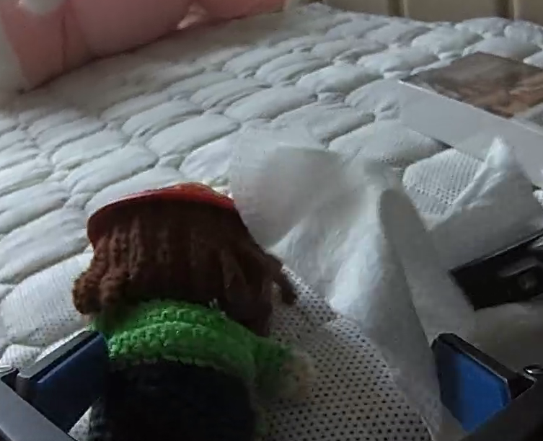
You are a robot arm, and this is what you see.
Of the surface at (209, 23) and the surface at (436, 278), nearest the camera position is the surface at (436, 278).
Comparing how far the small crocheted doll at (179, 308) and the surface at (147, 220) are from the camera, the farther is the surface at (147, 220).
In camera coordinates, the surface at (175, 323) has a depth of one hundred forty-one millimetres.
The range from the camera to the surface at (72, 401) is one hundred thirteen millimetres.
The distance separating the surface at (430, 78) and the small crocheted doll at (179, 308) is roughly two hundred forty-nine millimetres.
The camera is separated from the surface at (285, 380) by one hundred fifty millimetres.
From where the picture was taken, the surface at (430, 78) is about three hundred twenty-nine millimetres away.
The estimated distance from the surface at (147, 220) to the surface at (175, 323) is forty-eight millimetres.
